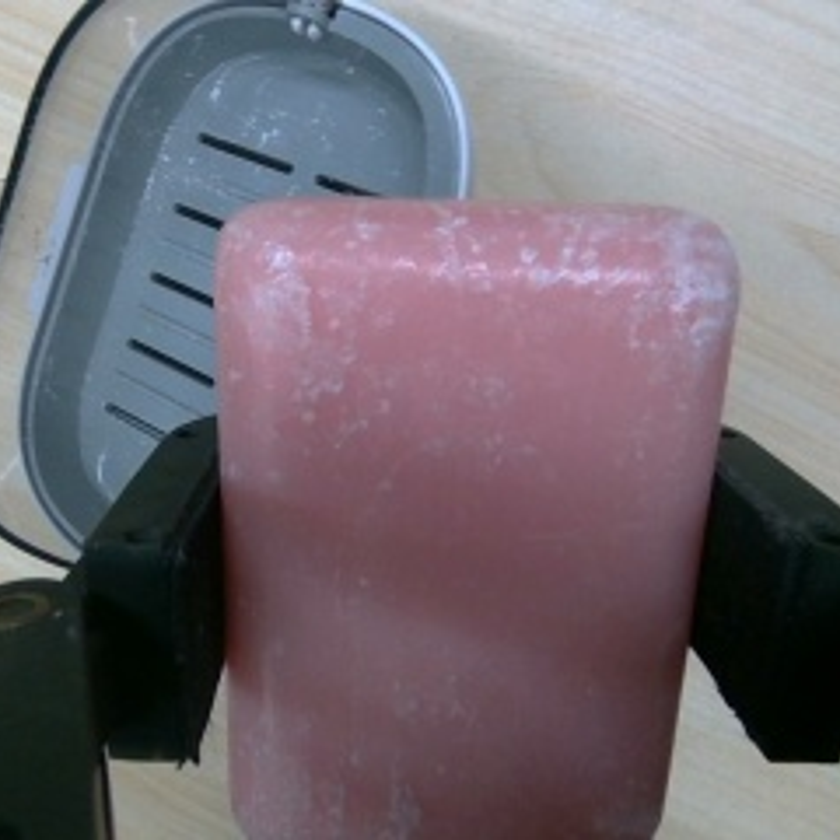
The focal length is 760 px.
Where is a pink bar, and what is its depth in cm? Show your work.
Position in the image: (470, 348)
Opposite edges: (229, 519), (701, 519)
Apparent span = 701 − 229 = 472 px
Actual span ≈ 4.9 cm
Depth = focal length × actual span / apparent span = 760 × 4.9 / 472 = 7.9 cm
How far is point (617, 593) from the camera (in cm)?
7.8
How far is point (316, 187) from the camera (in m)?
0.162
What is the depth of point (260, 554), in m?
0.080
